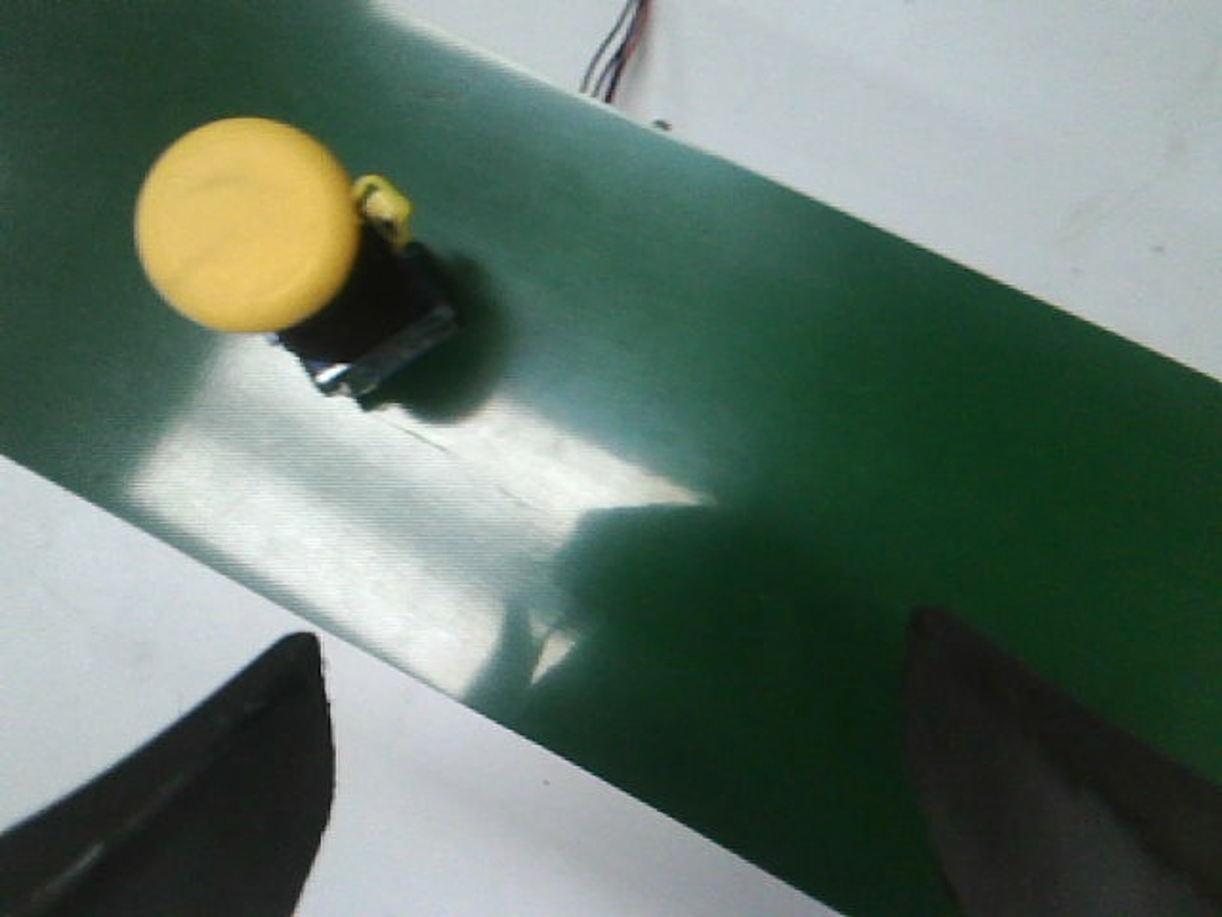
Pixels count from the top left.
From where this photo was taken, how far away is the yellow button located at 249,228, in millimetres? Around 157 mm
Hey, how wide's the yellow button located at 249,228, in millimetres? Around 37 mm
